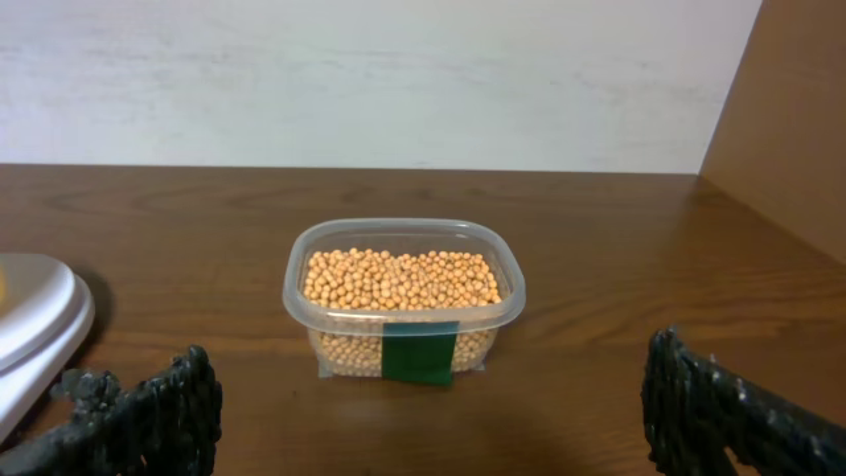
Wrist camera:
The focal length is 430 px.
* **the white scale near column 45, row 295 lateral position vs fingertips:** Left by 26.1cm.
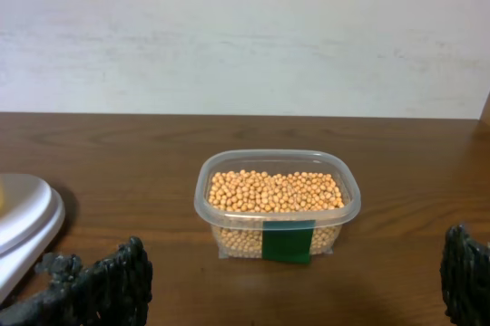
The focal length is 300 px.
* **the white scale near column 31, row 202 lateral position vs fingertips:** Left by 26.1cm.
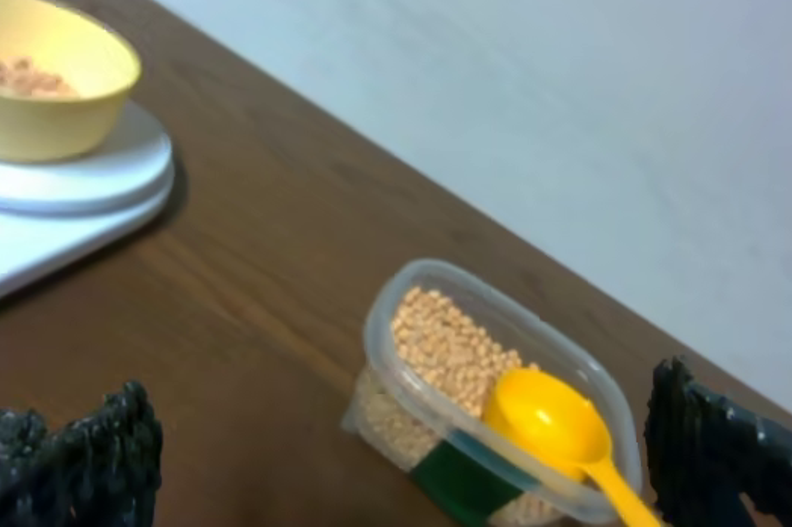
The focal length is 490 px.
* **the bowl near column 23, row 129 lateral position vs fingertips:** Left by 17.3cm.
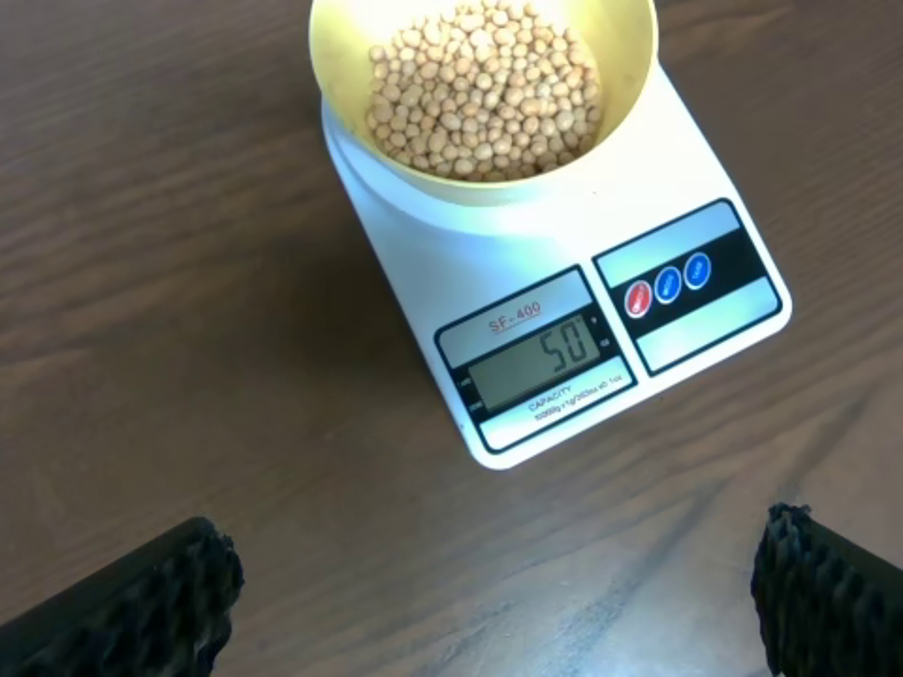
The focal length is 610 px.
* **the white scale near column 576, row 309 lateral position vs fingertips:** Right by 3.2cm.
